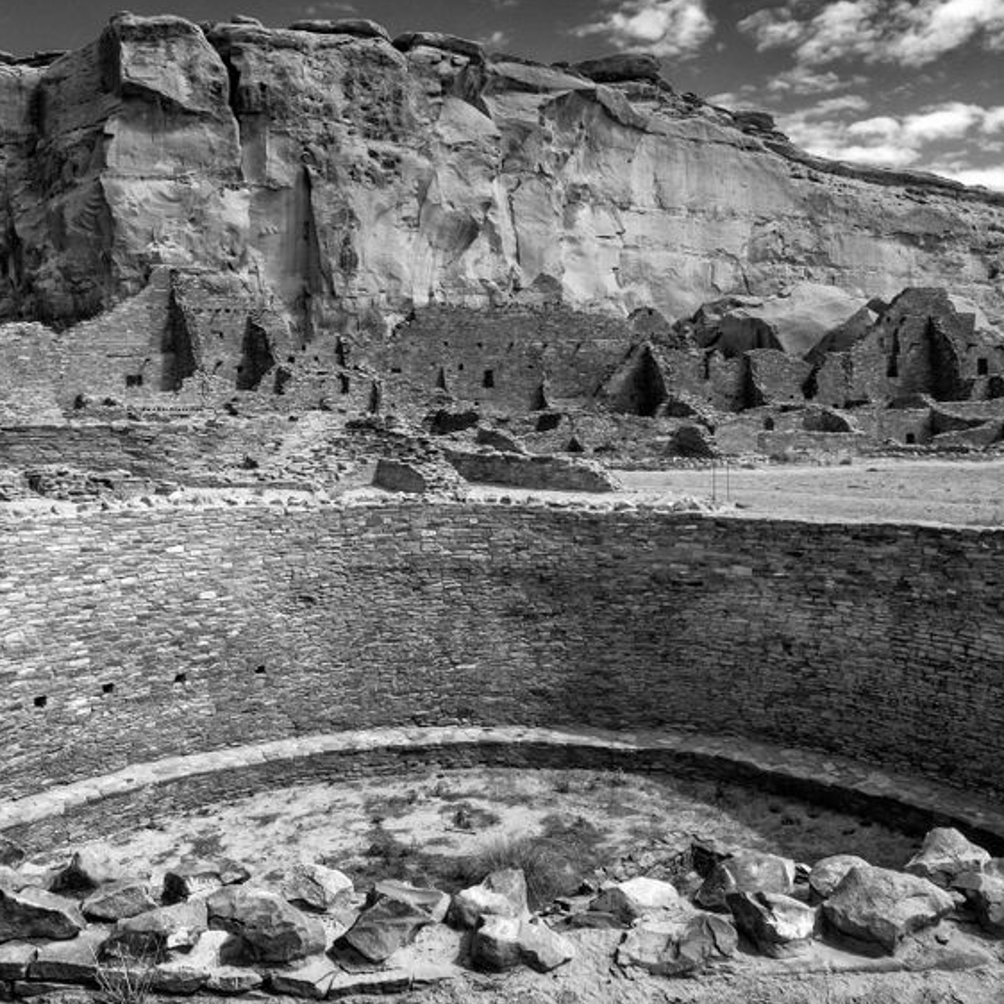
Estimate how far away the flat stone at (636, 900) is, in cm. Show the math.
Edges: (595, 908), (678, 890)
Actual size ≈ 35.1 cm
Size in the image = sqrt((678 - 595)^2 + (908 - 890)^2) = 85 px
Focal length ≈ 970 px
Distance = focal length * actual size / size in the image = 970 * 35.1 / 85 = 400.6 cm
